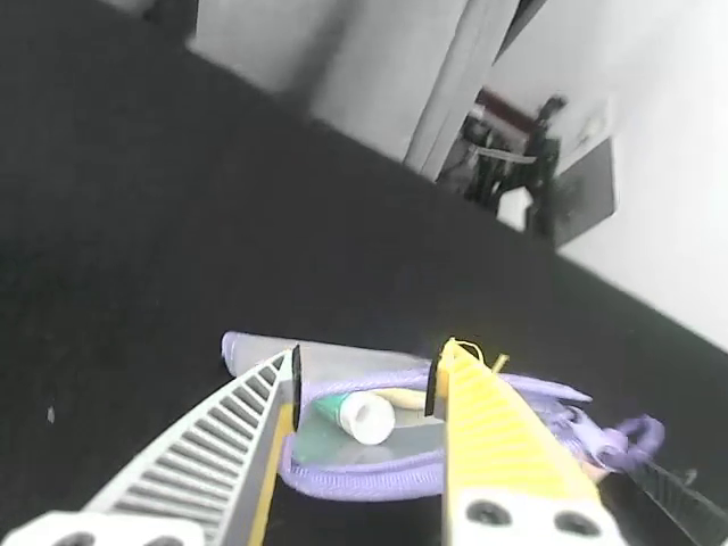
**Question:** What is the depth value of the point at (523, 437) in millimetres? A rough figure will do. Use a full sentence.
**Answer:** By my estimate, the point at (523, 437) is 94 millimetres from the camera.

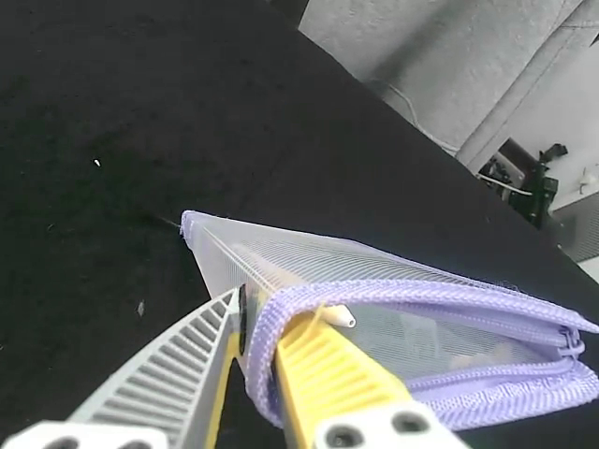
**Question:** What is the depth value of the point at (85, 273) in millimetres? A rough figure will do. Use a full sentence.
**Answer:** By my estimate, the point at (85, 273) is 260 millimetres from the camera.

